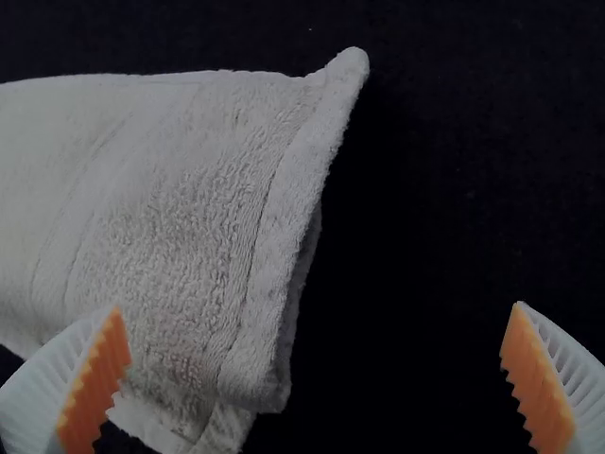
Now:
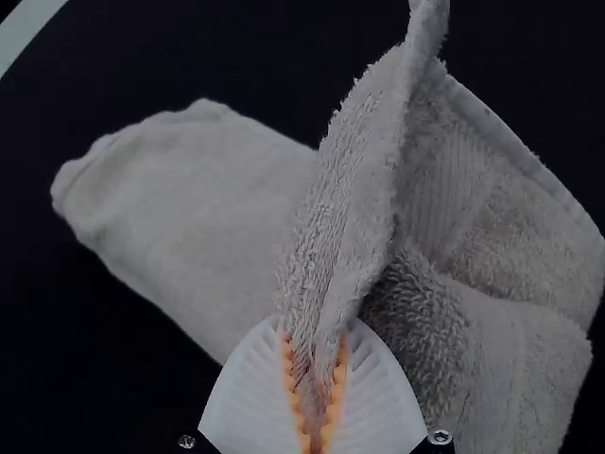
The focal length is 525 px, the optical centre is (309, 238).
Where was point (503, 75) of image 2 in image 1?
out of view
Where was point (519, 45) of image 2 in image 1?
out of view
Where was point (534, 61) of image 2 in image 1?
out of view
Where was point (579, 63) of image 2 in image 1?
out of view
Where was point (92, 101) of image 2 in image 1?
out of view
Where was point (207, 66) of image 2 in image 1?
out of view
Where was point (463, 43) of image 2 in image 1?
out of view
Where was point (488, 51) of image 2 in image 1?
out of view
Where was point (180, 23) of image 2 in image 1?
out of view
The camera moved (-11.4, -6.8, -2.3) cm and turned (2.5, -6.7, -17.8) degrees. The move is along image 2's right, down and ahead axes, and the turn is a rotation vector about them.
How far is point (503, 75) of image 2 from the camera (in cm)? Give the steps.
Same point in image 1: out of view, so can't triangulate
Estimated depth: about 27.8 cm
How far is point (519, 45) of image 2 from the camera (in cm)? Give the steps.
Same point in image 1: out of view, so can't triangulate
Estimated depth: about 28.6 cm
